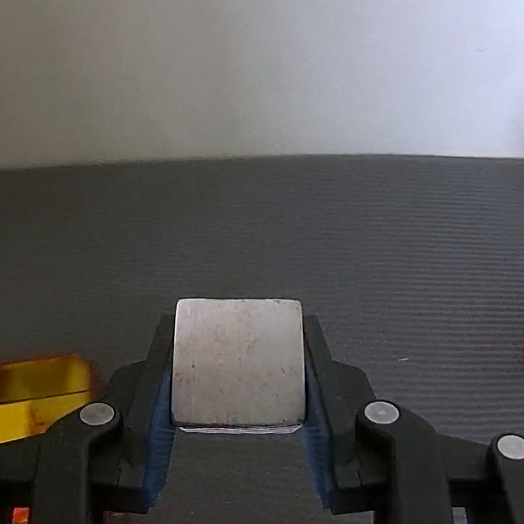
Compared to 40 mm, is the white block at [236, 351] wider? No.
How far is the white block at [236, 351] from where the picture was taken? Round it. 9 cm.
